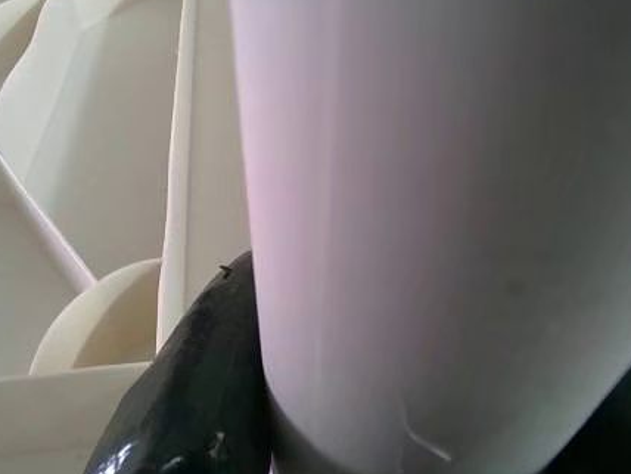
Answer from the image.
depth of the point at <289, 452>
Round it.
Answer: About 7 centimetres from the camera.
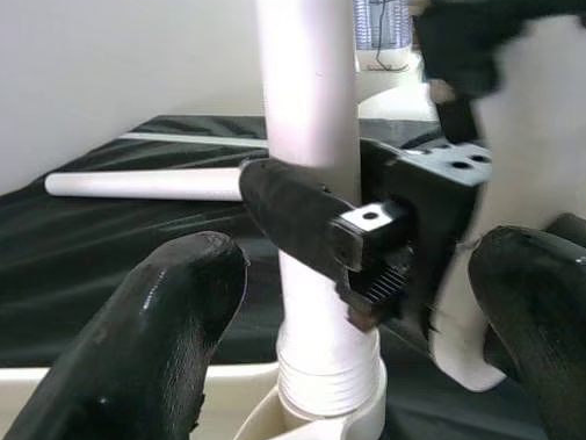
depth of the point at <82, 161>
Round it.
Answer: About 66 centimetres from the camera.
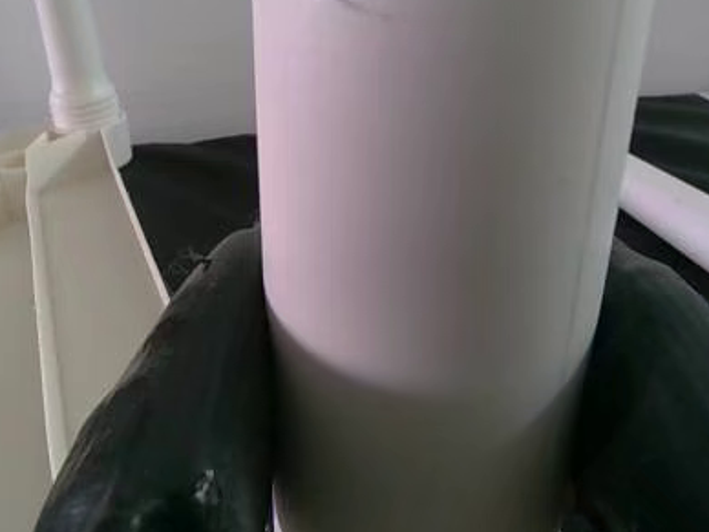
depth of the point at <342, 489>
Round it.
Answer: About 7 centimetres from the camera.
